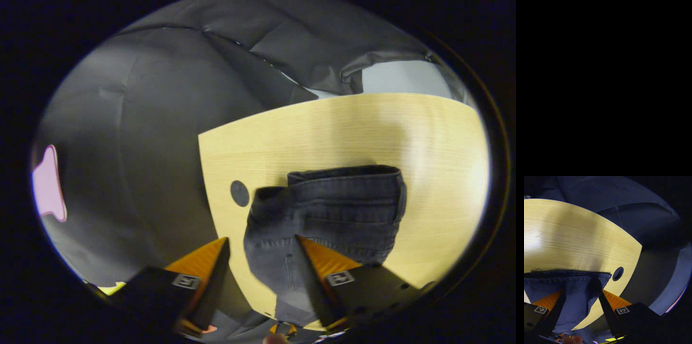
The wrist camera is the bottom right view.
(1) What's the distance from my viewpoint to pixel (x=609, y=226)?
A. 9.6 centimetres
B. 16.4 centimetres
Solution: B
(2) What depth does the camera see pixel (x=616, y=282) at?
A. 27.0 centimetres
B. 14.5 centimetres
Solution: A
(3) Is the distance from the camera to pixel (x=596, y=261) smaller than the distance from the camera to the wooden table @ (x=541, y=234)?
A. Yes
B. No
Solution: B
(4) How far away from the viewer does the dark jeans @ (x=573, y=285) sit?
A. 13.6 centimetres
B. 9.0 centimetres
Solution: A
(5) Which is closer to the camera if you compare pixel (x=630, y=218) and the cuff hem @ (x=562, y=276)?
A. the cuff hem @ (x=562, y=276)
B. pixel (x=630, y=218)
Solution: A
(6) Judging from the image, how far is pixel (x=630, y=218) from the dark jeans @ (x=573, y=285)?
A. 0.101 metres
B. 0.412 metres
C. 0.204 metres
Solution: B
